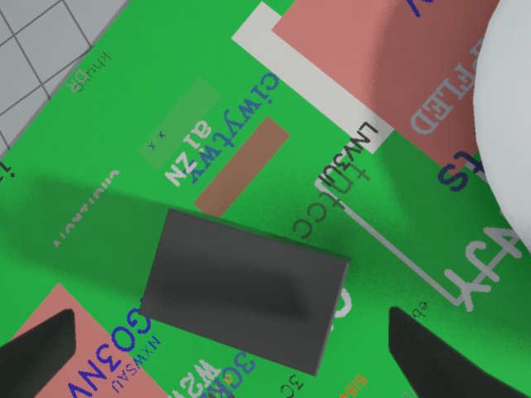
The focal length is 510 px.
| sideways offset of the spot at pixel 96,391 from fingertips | 7 cm to the left |
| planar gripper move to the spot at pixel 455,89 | 9 cm to the right / 8 cm up |
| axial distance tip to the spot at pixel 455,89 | 7 cm |
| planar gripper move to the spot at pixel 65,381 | 8 cm to the left / 5 cm down |
